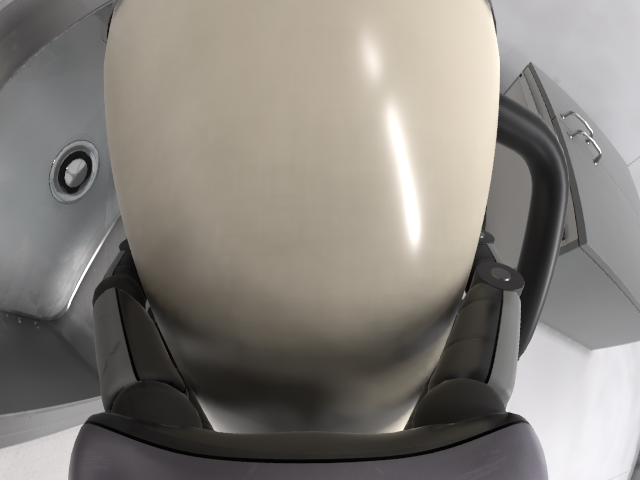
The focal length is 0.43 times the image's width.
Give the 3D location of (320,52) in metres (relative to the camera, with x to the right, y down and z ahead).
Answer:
(0.000, -0.029, 0.035)

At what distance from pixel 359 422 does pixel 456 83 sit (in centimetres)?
9.3

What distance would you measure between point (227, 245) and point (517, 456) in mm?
57

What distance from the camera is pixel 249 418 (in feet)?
0.228

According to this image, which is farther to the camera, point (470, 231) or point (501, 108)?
point (501, 108)

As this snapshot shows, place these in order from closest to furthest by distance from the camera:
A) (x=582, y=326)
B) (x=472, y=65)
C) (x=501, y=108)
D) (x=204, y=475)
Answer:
(x=204, y=475) < (x=472, y=65) < (x=501, y=108) < (x=582, y=326)

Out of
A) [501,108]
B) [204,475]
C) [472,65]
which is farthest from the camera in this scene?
[501,108]

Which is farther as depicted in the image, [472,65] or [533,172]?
[533,172]

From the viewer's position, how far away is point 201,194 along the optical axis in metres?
0.044

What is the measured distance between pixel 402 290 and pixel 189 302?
46 millimetres

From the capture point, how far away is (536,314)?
0.111 m

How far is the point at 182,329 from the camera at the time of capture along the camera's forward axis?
62 mm

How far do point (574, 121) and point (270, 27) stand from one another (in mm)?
993

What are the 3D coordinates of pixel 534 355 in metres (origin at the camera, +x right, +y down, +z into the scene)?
(0.630, 0.339, 0.579)

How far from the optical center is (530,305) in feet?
0.363

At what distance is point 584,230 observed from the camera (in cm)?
32.9

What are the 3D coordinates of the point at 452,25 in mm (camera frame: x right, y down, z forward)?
(26, -42, 38)

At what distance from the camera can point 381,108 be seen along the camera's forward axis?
40 mm

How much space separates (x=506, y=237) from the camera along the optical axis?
576mm

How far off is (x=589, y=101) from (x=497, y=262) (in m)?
1.496

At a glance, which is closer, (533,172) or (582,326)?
(533,172)

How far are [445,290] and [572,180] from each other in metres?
0.608

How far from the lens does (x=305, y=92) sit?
3.7cm
